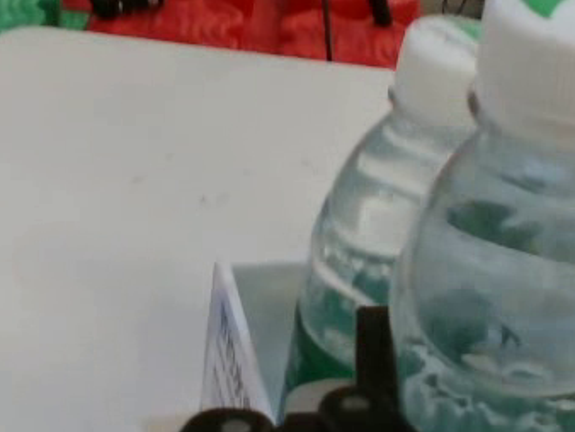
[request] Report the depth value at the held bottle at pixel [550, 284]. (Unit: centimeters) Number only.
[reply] 14.7
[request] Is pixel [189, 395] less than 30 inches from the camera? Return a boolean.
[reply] true
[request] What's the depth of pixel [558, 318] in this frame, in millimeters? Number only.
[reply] 148
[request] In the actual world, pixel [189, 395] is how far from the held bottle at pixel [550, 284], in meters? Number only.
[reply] 0.293
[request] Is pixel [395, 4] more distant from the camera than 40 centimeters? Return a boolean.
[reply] true
